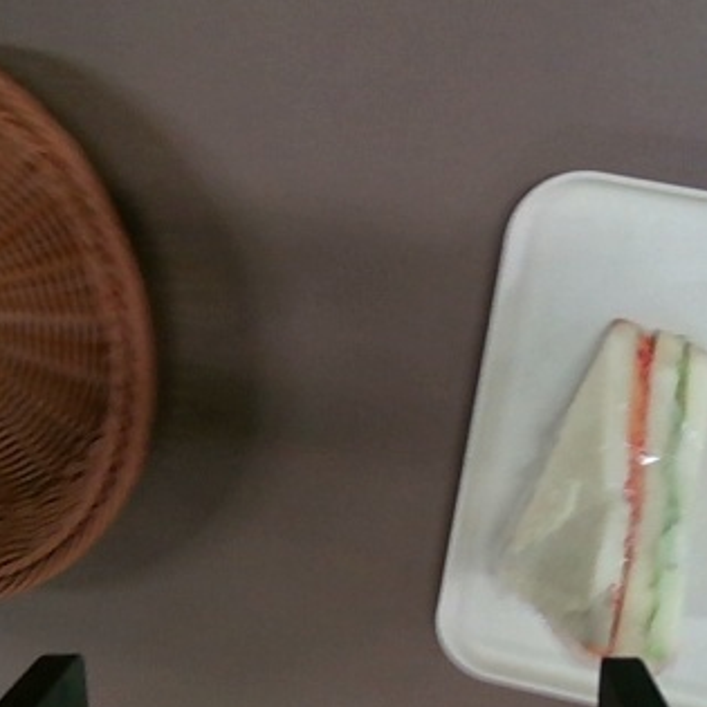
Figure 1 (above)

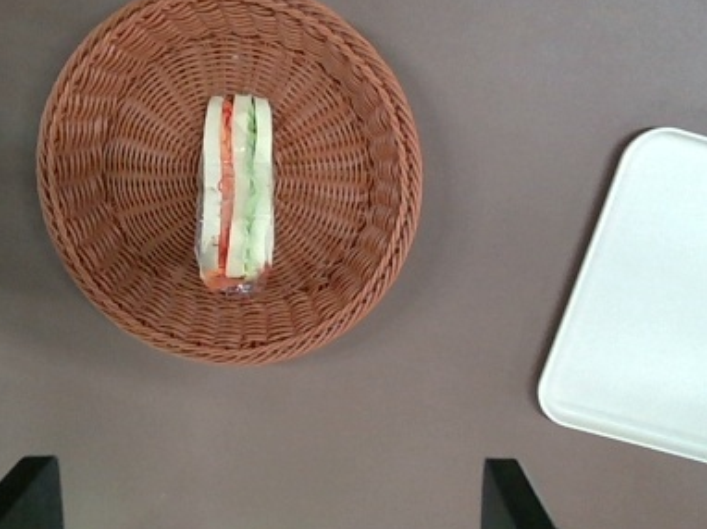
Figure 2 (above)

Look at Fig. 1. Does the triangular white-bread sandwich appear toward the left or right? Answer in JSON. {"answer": "right"}
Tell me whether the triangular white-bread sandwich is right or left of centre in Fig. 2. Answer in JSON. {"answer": "left"}
